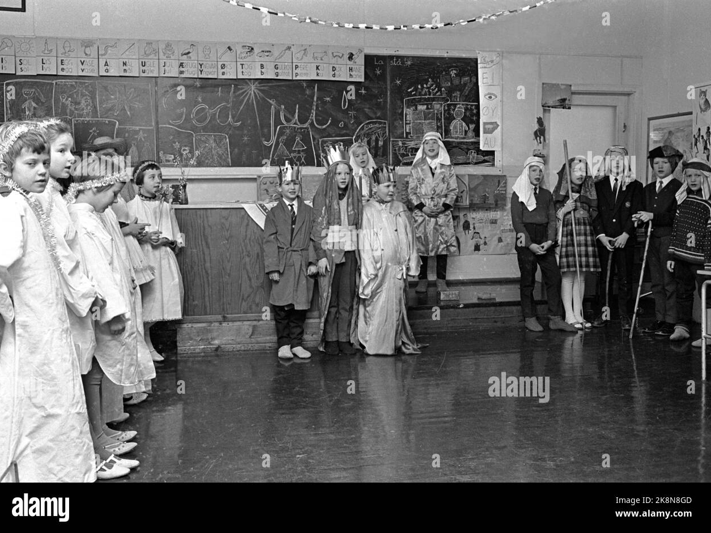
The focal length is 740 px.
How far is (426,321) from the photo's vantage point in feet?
22.9

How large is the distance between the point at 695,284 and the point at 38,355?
5597 millimetres

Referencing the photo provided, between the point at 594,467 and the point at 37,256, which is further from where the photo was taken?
the point at 594,467

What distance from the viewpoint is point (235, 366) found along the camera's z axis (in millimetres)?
5617

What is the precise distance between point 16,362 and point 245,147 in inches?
202

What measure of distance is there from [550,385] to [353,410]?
4.63 feet

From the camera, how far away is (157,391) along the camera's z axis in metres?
4.90

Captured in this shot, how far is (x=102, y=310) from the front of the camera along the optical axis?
3.33 m

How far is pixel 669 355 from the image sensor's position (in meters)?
5.77

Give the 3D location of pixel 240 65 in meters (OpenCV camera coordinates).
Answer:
(-1.17, -2.04, 7.55)

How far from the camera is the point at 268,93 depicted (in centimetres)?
764

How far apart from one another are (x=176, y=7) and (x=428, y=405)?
5.09 meters

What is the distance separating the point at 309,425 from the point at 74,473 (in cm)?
150

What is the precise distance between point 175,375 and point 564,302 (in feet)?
12.2

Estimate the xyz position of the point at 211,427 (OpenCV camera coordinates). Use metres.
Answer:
(-0.79, 0.88, 4.06)

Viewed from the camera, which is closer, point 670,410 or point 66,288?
point 66,288

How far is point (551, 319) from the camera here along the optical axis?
702 cm

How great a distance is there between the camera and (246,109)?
7608 millimetres

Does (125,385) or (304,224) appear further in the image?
(304,224)

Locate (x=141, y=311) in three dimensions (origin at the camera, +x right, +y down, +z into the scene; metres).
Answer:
(-1.40, 0.29, 4.86)

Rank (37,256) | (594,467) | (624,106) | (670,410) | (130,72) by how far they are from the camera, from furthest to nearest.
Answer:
(624,106), (130,72), (670,410), (594,467), (37,256)

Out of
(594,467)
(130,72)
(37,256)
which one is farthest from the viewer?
(130,72)

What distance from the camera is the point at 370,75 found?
25.9 feet
